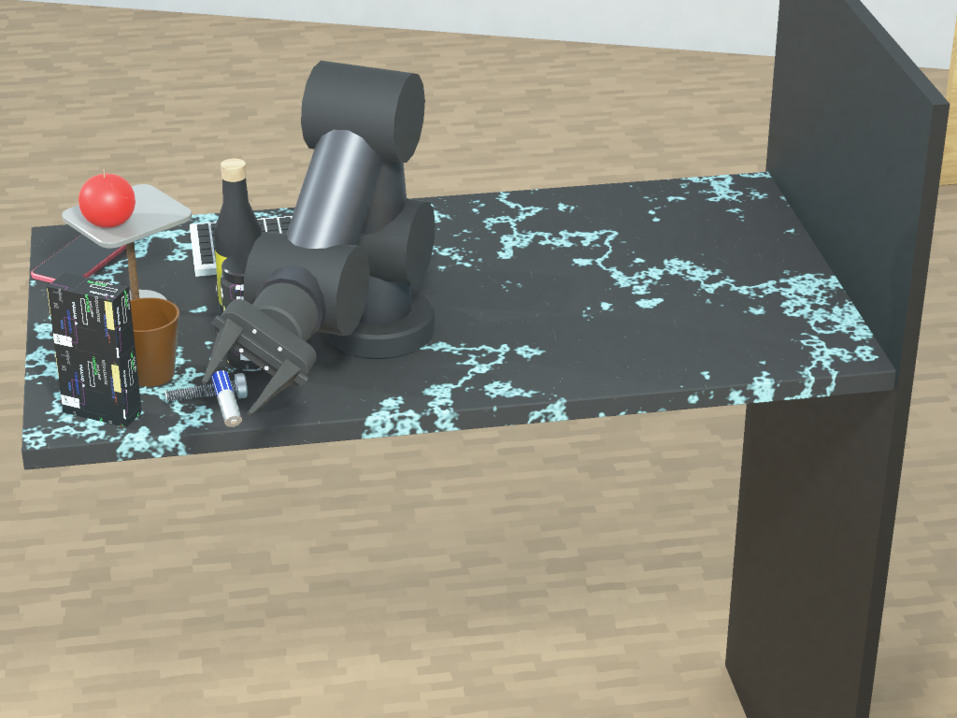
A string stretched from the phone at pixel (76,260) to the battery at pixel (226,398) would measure 0.7m.
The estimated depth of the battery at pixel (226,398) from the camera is 2.2m.
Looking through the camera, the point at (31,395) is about 2.5m away.
